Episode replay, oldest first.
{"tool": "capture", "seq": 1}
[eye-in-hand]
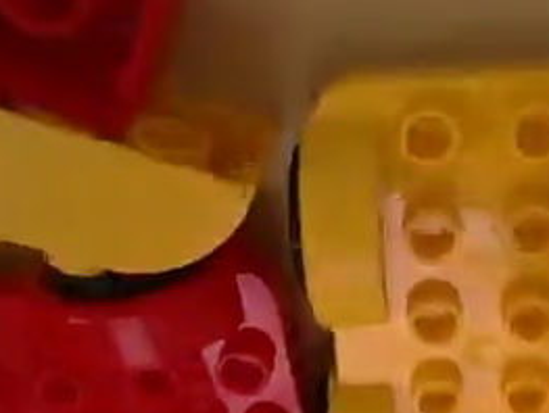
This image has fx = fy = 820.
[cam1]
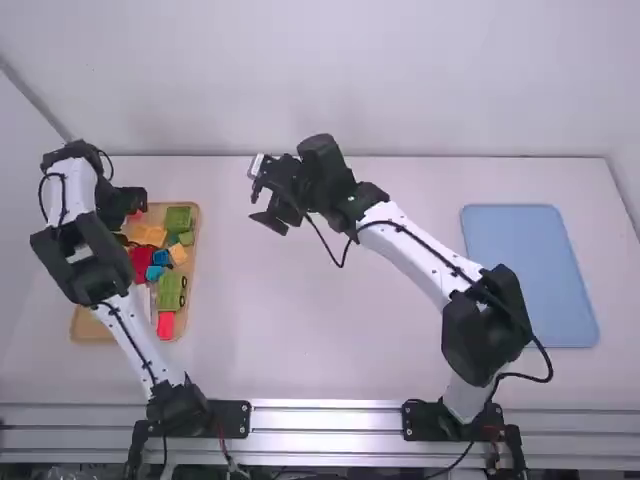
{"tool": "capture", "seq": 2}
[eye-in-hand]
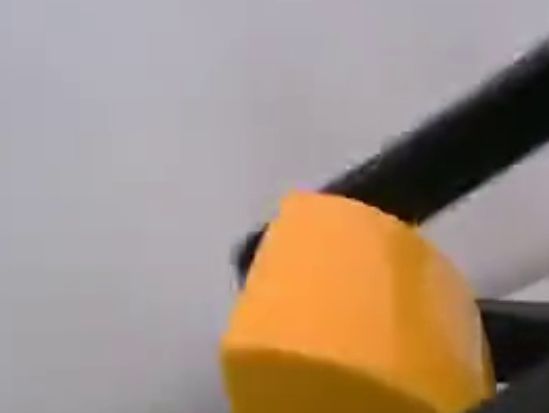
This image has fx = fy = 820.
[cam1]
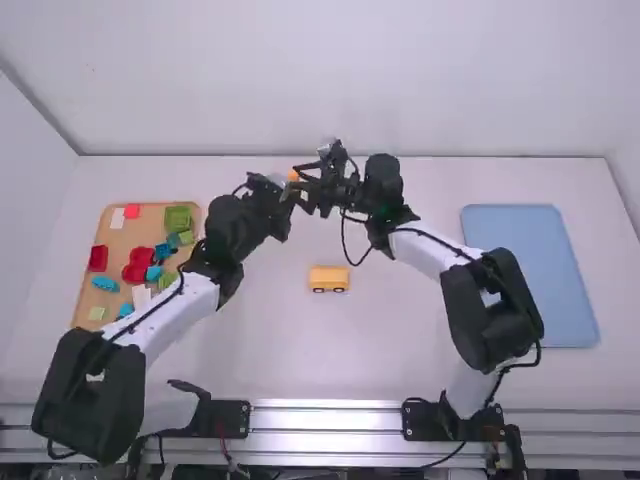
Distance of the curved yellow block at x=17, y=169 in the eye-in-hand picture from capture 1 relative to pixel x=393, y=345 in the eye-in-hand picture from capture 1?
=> 64 millimeters
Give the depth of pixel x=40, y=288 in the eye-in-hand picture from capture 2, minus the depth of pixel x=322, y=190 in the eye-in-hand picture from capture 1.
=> 294 millimeters
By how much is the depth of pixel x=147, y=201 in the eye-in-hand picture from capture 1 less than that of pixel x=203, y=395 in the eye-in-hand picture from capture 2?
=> 359 millimeters
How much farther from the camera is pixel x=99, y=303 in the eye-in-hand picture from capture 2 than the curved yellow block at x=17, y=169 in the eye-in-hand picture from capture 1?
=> 308 millimeters
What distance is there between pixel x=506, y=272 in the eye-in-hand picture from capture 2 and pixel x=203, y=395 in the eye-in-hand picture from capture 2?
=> 226 millimeters
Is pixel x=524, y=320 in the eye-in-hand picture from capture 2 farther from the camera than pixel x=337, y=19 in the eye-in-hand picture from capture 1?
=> no
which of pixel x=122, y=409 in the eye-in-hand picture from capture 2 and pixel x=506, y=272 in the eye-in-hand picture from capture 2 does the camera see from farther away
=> pixel x=506, y=272 in the eye-in-hand picture from capture 2
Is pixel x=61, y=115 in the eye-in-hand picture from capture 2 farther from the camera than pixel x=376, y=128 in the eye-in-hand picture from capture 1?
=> yes
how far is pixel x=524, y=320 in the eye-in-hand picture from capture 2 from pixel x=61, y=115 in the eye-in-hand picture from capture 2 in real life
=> 316 millimeters
